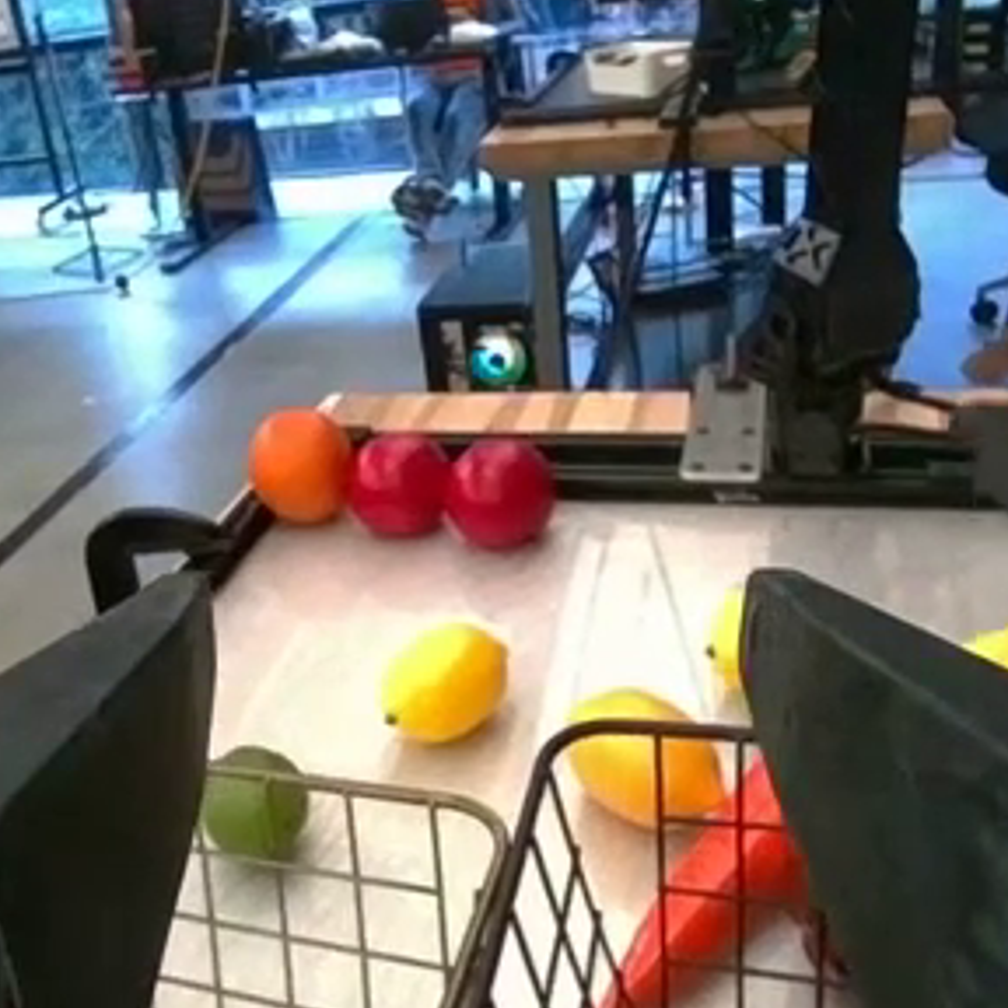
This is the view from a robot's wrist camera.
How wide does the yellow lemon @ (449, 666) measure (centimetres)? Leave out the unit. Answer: 5.9
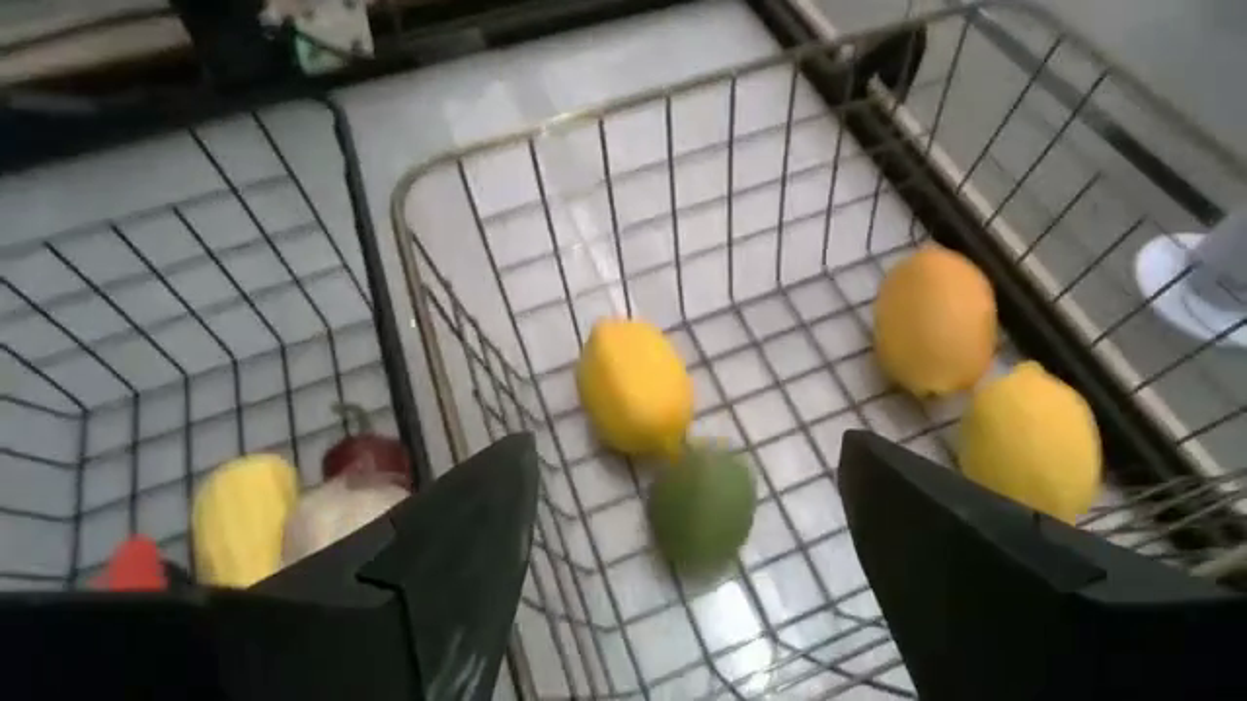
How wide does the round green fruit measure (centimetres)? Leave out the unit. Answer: 4.5
